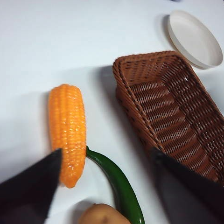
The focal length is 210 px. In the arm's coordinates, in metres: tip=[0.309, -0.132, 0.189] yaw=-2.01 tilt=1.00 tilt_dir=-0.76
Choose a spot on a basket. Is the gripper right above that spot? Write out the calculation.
Basket: pixel (182, 117)
Spot straight below the gripper: (46, 201)
Error right in the image: about 0.235 m
Error up in the image: about 0.166 m
Image right, in the arm's axes = (cos(yaw), sin(yaw)) = (cos(-2.01), sin(-2.01)) = (-0.425, -0.905)
Image up, in the arm's axes = (-sin(yaw), cos(yaw)) = (0.905, -0.425)
Move = error right * image right + error up * image up = 0.235 * (-0.425, -0.905) + 0.166 * (0.905, -0.425) = (0.050, -0.283) m
Target = tip + move = (0.309, -0.132) + (0.050, -0.283) = (0.359, -0.415) m
Distance to move = sqrt(0.050^2 + (-0.283)^2) = 0.287 m
Lined up (within 0.02 m)? 0.287 >= 0.02, so no
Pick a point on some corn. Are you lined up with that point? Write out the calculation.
Corn: pixel (67, 133)
Spot straight below the gripper: (46, 201)
Error right in the image: about 0.002 m
Error up in the image: about 0.067 m
Image right, in the arm's axes = (cos(yaw), sin(yaw)) = (cos(-2.01), sin(-2.01)) = (-0.425, -0.905)
Image up, in the arm's axes = (-sin(yaw), cos(yaw)) = (0.905, -0.425)
Move = error right * image right + error up * image up = 0.002 * (-0.425, -0.905) + 0.067 * (0.905, -0.425) = (0.060, -0.030) m
Target = tip + move = (0.309, -0.132) + (0.060, -0.030) = (0.369, -0.162) m
Distance to move = sqrt(0.060^2 + (-0.030)^2) = 0.067 m
Lined up (within 0.02 m)? 0.067 >= 0.02, so no
